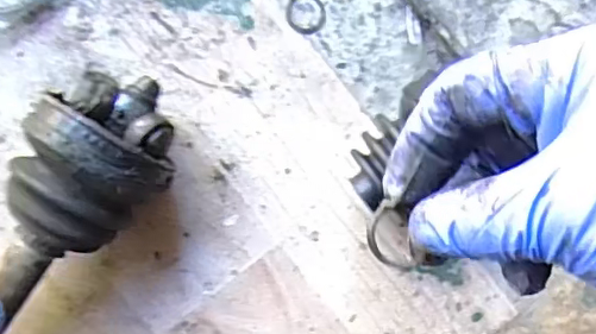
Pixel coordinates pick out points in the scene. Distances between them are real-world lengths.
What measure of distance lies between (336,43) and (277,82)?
0.047m

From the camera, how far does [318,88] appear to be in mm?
450

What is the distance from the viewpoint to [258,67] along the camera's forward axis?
448mm

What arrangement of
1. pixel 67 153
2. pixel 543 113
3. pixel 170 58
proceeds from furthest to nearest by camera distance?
pixel 170 58 > pixel 67 153 > pixel 543 113

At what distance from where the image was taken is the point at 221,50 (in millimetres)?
447

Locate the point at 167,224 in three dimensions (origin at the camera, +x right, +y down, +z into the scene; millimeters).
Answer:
(-86, 38, 449)

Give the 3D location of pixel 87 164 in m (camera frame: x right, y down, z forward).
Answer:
(-0.110, -0.001, 0.362)

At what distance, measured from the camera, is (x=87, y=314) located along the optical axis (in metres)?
0.449

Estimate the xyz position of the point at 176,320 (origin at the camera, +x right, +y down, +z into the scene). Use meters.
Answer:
(-0.080, 0.102, 0.451)

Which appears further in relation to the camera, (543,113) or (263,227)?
(263,227)

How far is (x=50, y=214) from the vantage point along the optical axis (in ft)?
1.222

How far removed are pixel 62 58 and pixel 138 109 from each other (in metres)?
0.081

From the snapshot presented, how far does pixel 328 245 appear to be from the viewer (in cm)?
45.4

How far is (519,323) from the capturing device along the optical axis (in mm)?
453

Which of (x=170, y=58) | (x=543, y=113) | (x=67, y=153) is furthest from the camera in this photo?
(x=170, y=58)

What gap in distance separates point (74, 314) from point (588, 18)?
0.399 m

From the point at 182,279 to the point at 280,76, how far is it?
14.9 centimetres

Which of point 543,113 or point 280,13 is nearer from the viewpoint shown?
point 543,113

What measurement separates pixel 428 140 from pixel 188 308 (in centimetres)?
26.5

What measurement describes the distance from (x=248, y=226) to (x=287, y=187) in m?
0.037

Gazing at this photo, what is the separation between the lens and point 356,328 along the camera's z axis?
45.5 centimetres

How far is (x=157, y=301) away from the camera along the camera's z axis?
1.475 feet

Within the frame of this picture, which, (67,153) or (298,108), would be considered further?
(298,108)
